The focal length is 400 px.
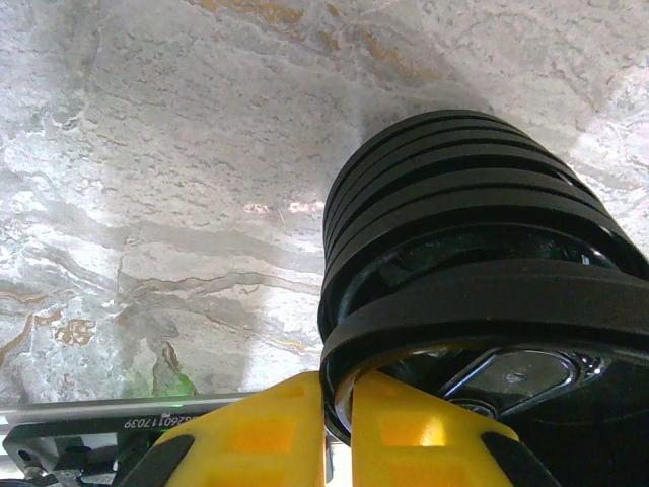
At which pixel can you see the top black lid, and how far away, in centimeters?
(487,305), 6.6 centimeters

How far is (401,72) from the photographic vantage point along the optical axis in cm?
14.7

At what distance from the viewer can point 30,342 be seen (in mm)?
211

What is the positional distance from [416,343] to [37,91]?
0.545ft

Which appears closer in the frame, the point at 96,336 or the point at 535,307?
the point at 535,307

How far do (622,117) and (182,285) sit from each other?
0.672 feet

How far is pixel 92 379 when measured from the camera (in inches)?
8.91

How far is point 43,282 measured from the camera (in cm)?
19.2

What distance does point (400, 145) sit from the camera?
12.8cm

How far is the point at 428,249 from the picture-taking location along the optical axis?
93 millimetres

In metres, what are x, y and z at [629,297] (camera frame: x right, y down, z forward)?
(0.047, 0.008, 0.062)

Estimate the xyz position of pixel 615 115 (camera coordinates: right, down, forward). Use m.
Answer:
(0.114, -0.051, 0.156)

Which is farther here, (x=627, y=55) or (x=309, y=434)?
(x=627, y=55)

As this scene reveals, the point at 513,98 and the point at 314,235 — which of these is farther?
the point at 314,235

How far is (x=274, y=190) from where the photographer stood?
17.0cm

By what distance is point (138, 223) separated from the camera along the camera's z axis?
17.7cm

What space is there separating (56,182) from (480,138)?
0.550ft
